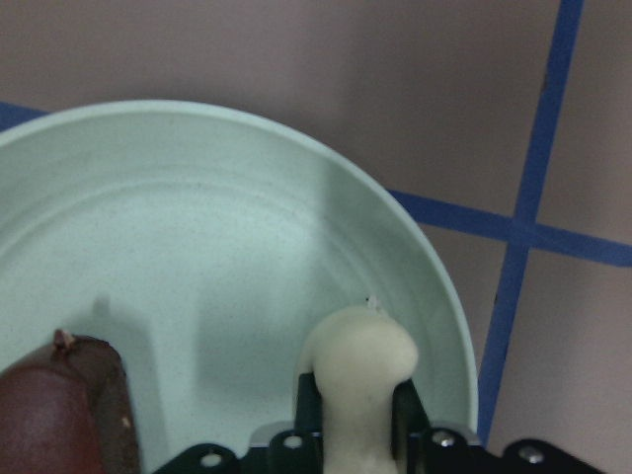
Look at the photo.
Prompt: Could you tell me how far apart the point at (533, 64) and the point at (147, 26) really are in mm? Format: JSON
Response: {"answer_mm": 143}

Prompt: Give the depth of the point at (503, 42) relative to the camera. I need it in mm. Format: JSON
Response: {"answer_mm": 174}

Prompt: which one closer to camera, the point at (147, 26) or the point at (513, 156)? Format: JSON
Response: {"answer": "point at (147, 26)"}

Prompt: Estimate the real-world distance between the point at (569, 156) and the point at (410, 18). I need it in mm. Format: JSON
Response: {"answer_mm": 83}

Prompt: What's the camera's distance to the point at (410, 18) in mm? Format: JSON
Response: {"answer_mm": 168}

